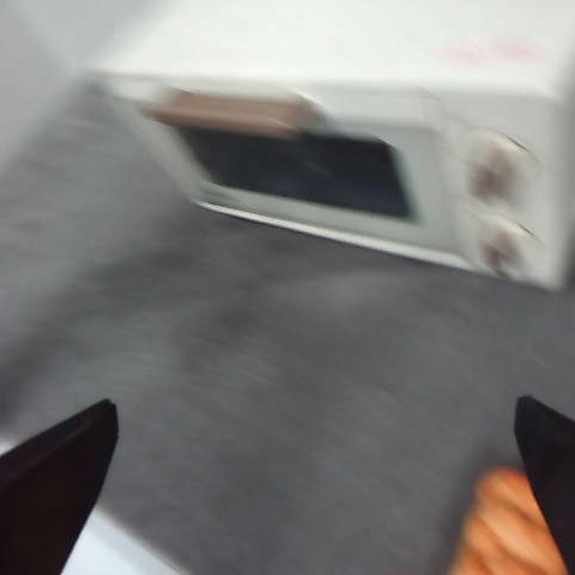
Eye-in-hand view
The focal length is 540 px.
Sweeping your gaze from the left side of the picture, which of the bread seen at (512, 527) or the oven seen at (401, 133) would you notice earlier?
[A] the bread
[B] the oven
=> B
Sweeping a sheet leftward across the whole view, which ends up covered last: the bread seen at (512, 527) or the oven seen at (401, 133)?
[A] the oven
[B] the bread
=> A
